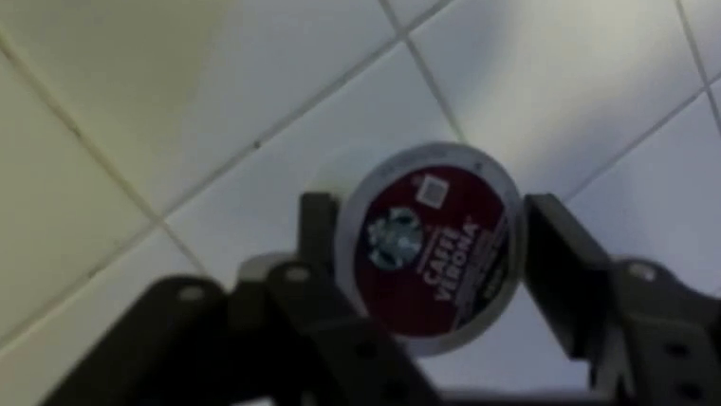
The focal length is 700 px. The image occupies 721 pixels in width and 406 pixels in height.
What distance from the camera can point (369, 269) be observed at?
0.157 metres

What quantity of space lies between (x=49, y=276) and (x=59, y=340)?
2.6cm

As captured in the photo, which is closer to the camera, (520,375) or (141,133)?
(141,133)

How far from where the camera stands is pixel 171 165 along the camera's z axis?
23.7 centimetres

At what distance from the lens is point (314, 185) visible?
26.3 cm

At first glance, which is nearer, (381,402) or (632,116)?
(381,402)

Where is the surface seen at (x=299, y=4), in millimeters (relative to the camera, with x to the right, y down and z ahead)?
(-21, -68, 234)

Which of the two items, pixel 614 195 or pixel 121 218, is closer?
pixel 121 218

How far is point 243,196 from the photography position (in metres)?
0.253

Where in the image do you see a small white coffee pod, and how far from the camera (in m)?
(432,251), 0.161 m

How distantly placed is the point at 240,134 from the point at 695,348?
0.172m

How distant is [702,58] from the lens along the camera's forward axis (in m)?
0.317

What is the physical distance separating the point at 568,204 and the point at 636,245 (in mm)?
51

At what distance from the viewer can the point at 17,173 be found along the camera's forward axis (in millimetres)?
217

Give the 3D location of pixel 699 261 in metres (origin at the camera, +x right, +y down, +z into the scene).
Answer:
(0.169, 0.029, 0.366)

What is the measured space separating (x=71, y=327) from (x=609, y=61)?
23.8cm

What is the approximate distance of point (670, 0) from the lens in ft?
0.978

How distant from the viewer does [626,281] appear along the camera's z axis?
0.128 metres
